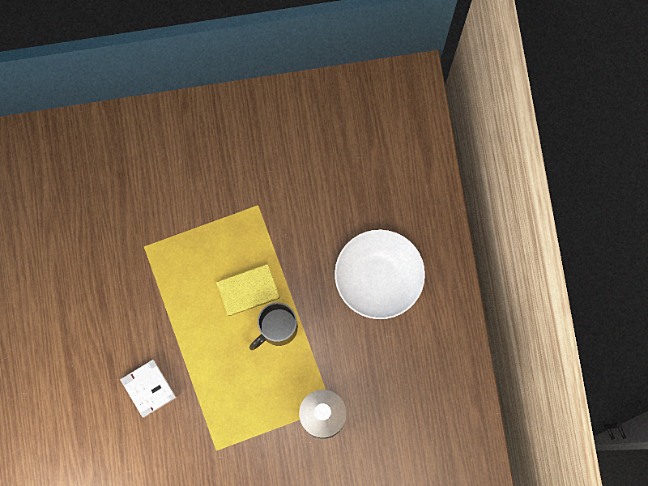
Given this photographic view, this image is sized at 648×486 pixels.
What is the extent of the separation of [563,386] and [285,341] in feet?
2.15

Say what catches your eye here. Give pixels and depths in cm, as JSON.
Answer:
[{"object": "bowl", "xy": [379, 274], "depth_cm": 304.2}, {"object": "box", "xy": [148, 388], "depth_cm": 298.8}]

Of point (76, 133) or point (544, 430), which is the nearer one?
point (544, 430)

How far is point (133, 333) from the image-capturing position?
3.03 metres

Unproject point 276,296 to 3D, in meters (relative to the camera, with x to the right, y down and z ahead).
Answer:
(-0.096, 0.109, 3.015)

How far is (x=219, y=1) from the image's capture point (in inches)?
150.67

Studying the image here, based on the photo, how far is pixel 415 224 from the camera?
3.06 meters

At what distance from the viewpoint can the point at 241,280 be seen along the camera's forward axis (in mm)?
3020

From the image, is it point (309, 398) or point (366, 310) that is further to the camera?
point (366, 310)

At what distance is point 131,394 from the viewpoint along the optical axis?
298.6 cm

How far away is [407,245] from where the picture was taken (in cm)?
301.8

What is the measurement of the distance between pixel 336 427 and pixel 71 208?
748 mm

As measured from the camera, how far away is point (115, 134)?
309.0 cm

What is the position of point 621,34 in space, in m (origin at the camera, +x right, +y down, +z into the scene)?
(0.761, -0.533, 3.812)

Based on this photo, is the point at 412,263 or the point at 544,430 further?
the point at 412,263

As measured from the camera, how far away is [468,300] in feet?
9.97

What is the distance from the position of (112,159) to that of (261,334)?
494mm

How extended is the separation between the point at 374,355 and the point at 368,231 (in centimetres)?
25.2
